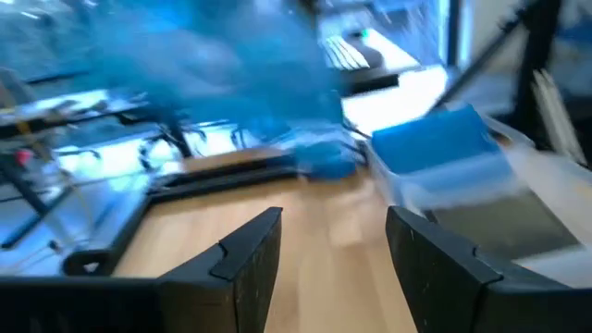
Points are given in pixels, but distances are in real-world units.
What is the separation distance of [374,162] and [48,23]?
346.2 centimetres

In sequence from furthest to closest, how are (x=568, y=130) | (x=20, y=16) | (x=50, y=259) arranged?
(x=20, y=16) → (x=50, y=259) → (x=568, y=130)

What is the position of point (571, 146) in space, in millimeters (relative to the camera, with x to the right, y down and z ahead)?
(425, -36, 462)

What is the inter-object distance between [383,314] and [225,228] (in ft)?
0.925

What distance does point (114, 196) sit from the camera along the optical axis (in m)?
2.416

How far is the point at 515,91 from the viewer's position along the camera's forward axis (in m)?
0.518

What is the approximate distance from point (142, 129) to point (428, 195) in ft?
11.276

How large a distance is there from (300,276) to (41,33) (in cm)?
351.7

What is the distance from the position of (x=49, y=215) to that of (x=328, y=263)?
281.8cm

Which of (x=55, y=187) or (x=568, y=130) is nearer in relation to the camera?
(x=568, y=130)

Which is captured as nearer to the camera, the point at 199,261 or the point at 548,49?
the point at 199,261

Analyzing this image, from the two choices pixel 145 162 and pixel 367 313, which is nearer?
pixel 367 313

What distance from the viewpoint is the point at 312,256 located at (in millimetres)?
411

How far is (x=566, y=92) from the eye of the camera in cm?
52.7

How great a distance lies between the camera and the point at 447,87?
51.3cm

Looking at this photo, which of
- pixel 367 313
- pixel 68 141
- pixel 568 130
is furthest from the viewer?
pixel 68 141

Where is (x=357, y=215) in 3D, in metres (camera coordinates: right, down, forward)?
(0.090, 0.070, 0.460)

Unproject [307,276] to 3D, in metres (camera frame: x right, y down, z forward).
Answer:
(0.011, 0.137, 0.384)

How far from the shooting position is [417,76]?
817 mm

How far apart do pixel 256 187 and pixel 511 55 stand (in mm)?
492

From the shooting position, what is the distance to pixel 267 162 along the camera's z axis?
62.0cm

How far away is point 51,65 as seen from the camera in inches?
108.36

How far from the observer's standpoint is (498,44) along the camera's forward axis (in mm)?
465
